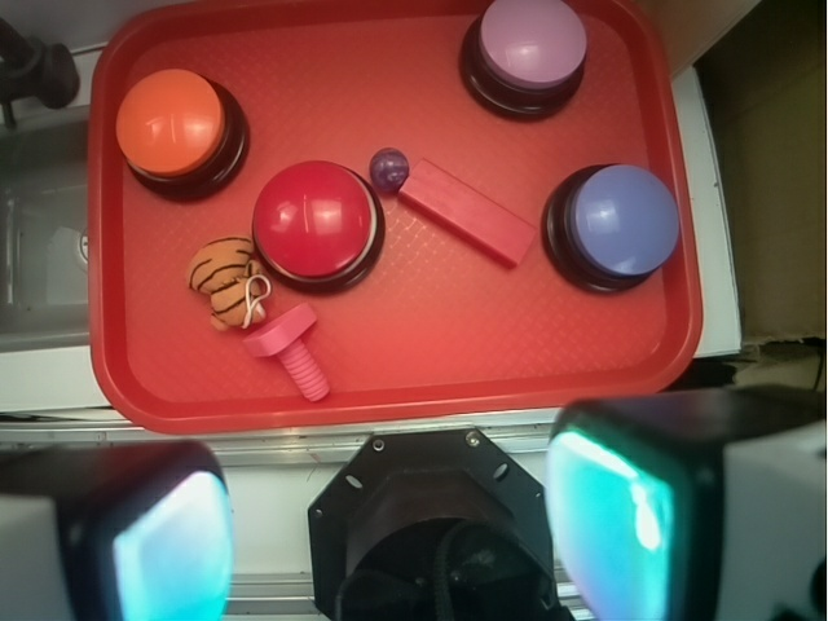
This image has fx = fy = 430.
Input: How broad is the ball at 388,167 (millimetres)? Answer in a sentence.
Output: To fit around the ball at 388,167, the fingers should spread 24 mm.
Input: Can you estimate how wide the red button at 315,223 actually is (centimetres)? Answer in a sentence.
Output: The width of the red button at 315,223 is 8.1 cm.
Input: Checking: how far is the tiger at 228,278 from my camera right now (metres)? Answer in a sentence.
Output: The tiger at 228,278 has a depth from the camera of 0.257 m.
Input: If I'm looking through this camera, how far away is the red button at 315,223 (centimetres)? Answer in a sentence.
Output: Looking through the camera, the red button at 315,223 is about 25.1 cm away.
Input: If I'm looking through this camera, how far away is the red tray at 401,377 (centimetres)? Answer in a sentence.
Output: The red tray at 401,377 appears at a camera distance of 28.4 cm.
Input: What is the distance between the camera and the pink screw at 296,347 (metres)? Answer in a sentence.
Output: Looking through the camera, the pink screw at 296,347 is about 0.268 m away.
